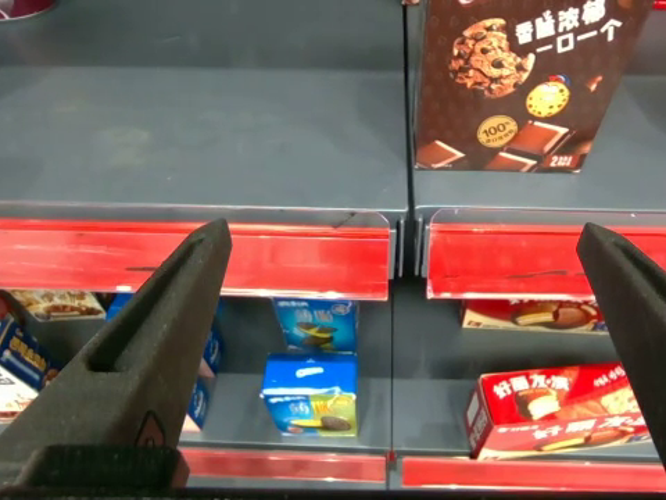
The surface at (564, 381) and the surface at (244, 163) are 37.6cm apart.
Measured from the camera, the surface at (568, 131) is 21.0cm away.
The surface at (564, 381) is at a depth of 43.4cm.
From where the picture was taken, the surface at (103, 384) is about 7.6cm away.
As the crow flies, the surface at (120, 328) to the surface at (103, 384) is 1.3cm.
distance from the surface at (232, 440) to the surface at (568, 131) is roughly 46.1cm
